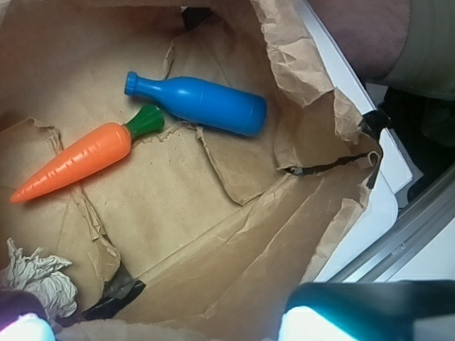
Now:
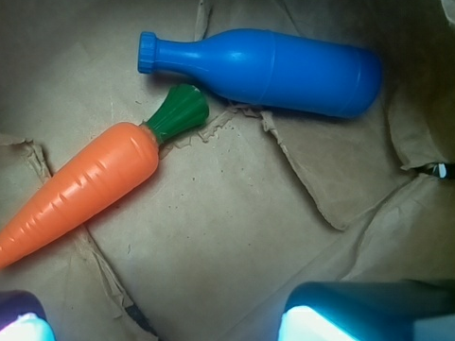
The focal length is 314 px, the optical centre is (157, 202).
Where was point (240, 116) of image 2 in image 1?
[184, 128]
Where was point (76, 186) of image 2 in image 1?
[81, 155]
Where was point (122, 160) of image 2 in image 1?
[109, 143]
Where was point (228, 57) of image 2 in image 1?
[177, 92]
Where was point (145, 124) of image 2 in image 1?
[124, 125]
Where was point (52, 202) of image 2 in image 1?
[66, 163]
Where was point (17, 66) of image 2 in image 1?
[48, 79]
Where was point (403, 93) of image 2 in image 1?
[283, 124]
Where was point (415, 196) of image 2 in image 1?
[284, 186]
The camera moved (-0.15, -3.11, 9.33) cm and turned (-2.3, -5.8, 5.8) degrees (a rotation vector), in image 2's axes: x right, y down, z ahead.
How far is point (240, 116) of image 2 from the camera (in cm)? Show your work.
In image 1: (184, 128)
Lens distortion: small
Without the rotation = (184, 128) rotated by (2.3, 5.8, -5.8) degrees = (208, 109)
Parallax in x = 208 − 240 = -32 px
Pixels from centre = 208 − 157 = 51 px
Depth = (focal length × move right − pixels from centre × move ahead) / parallax = (314 × (-0.15) − 51 × 9.33) / (-32) = (-47.1 − 475.83) / (-32) = -522.93 / (-32) = 16.3 cm
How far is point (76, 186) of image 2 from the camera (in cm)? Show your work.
In image 1: (81, 155)
Lens distortion: small
Without the rotation = (81, 155) rotated by (2.3, 5.8, -5.8) degrees = (109, 149)
Parallax in y = 149 − 186 = -37 px
Pixels from centre = 149 − 202 = -53 px
Depth = (focal length × move down − pixels from centre × move ahead) / parallax = (314 × (-3.11) − (-53) × 9.33) / (-37) = (-976.54 − (-494.49)) / (-37) = -482.05 / (-37) = 13.0 cm
